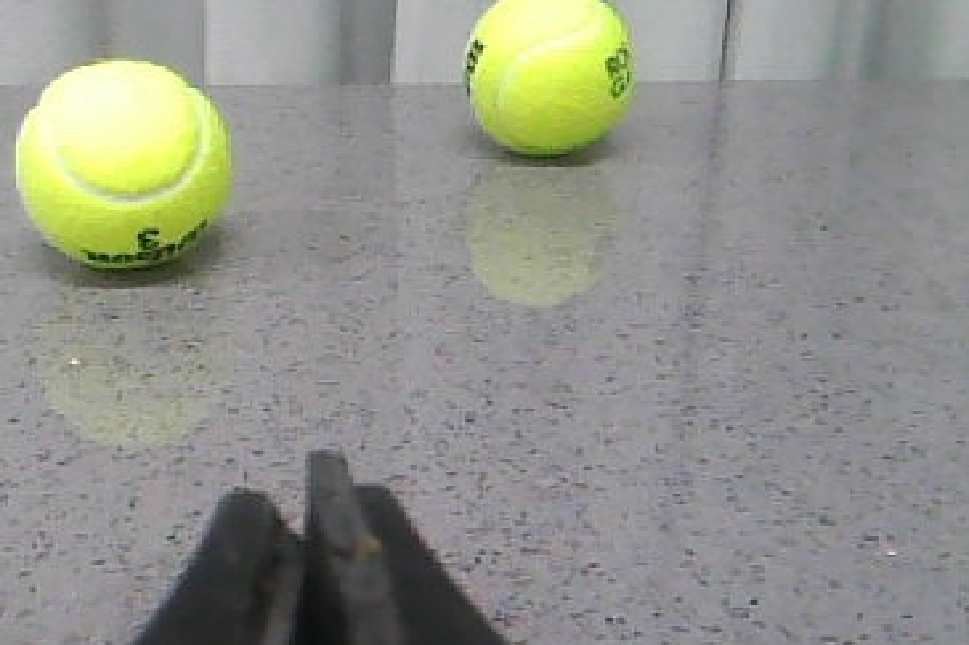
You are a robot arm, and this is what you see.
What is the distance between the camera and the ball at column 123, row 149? Looks like 15.8 inches.
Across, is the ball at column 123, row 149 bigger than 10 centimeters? No.
